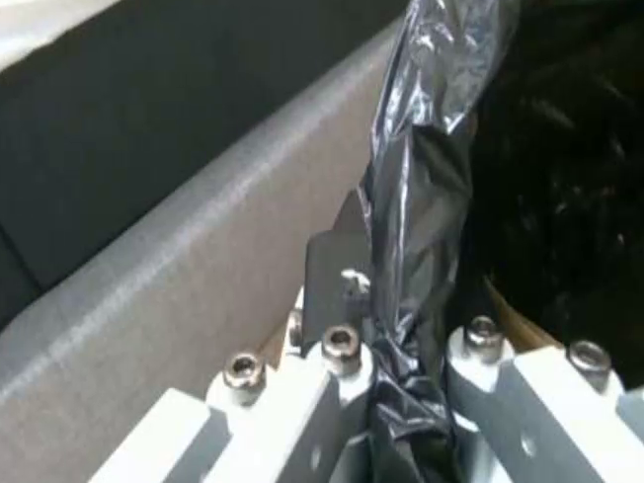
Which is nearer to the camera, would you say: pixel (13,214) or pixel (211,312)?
pixel (13,214)
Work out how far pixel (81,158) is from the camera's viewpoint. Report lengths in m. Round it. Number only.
0.32
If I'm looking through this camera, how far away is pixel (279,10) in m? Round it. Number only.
0.38
